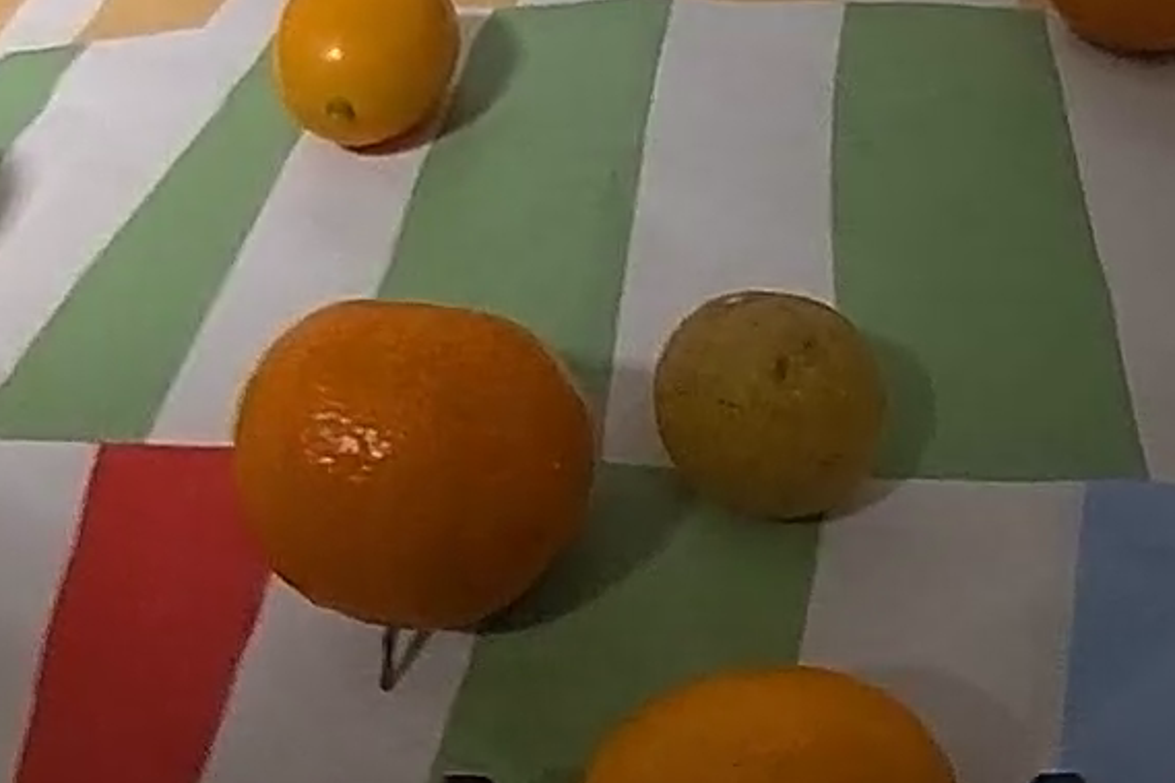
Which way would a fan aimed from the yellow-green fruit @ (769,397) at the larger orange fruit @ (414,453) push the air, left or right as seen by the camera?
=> left
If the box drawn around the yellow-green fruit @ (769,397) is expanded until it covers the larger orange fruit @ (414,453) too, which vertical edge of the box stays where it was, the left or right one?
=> right
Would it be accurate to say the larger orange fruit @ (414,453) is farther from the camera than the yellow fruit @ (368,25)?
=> no
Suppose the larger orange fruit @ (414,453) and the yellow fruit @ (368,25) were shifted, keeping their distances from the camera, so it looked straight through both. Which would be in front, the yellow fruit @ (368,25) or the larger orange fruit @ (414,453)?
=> the larger orange fruit
